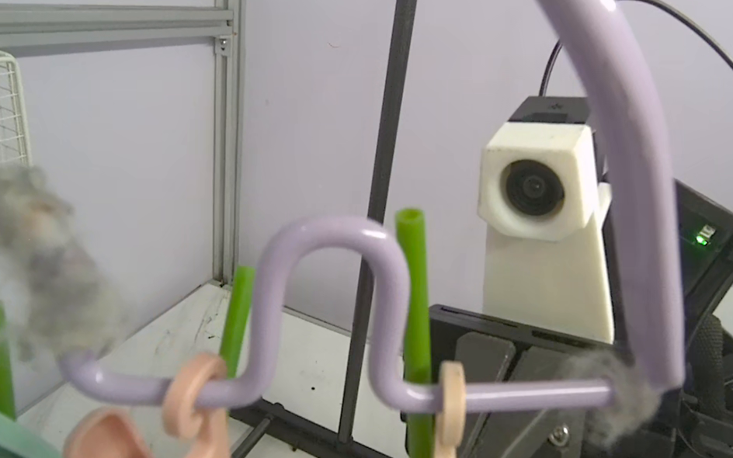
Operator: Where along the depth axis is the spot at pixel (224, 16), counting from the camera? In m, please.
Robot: 0.753 m.
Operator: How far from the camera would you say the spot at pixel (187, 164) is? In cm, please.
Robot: 80.0 cm.
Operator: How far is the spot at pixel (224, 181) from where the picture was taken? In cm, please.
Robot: 86.6 cm.
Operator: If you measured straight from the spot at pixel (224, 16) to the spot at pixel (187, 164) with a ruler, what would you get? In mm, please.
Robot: 206 mm.
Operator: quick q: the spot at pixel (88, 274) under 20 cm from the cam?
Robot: Yes.
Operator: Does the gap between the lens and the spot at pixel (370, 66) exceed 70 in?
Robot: No.
